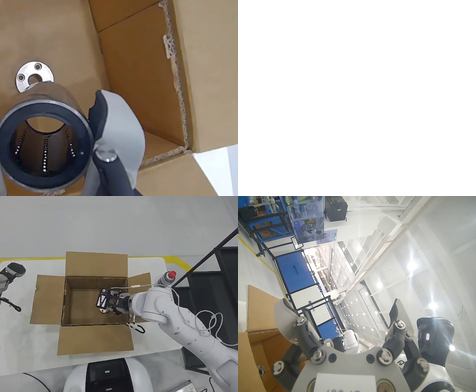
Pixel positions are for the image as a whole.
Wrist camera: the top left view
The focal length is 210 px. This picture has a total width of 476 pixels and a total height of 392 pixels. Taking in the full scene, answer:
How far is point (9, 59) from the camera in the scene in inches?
10.92

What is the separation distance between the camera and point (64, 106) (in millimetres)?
96

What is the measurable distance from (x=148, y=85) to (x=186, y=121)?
0.194ft

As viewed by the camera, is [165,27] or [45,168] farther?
[165,27]

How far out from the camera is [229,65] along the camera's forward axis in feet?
0.746

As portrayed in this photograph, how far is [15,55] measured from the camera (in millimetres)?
281

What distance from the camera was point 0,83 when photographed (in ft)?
0.900

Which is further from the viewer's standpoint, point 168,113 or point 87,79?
point 87,79

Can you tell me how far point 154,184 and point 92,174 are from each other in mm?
154

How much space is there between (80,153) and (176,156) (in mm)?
167

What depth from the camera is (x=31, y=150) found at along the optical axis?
0.372 ft

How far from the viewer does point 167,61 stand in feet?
0.724

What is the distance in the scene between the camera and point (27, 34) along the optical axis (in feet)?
0.939

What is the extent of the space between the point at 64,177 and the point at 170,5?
0.570ft

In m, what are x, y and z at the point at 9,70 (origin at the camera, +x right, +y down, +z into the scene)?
(-0.163, -0.043, 0.278)

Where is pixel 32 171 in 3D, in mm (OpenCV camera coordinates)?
(-44, 39, 97)

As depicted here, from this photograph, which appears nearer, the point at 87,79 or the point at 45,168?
the point at 45,168
